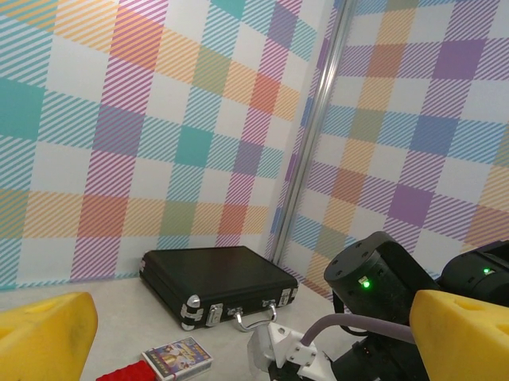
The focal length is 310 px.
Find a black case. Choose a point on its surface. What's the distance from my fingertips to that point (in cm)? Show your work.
Where the fingertips would meet: pixel (252, 309), depth ≈ 9.3 cm
Black case: pixel (205, 285), depth ≈ 57.2 cm
Ahead = object depth − fingertip depth = 57.2 − 9.3 = 47.9 cm
Right of the fingertips ≈ -8.2 cm
Down from the fingertips ≈ 13.7 cm
Total distance = √(ahead² + right² + down²) = √(47.9² + (-8.2)² + 13.7²) = 50.5 cm
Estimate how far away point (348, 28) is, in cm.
92.2
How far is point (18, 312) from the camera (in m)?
0.079
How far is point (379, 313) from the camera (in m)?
0.250
